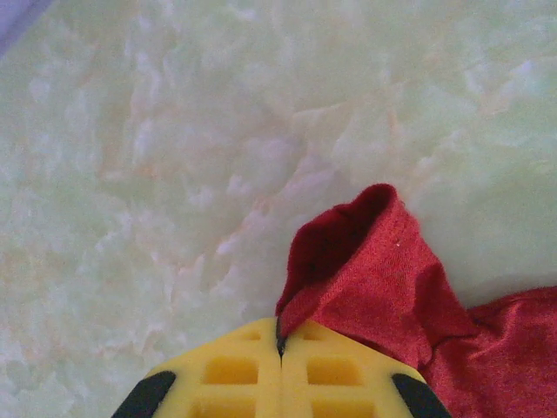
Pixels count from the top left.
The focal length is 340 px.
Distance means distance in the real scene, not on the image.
Could you work out the distance between point (462, 295) and point (189, 15)?

Around 0.191 meters.

Give me the range from the camera to point (399, 352).

Around 0.143 meters.

What is the depth value of point (483, 134)?

Around 0.136 meters.

Determine whether point (189, 15) or point (462, 295) is closer to the camera.

Point (462, 295).

distance camera point (175, 203)

Around 0.196 meters.

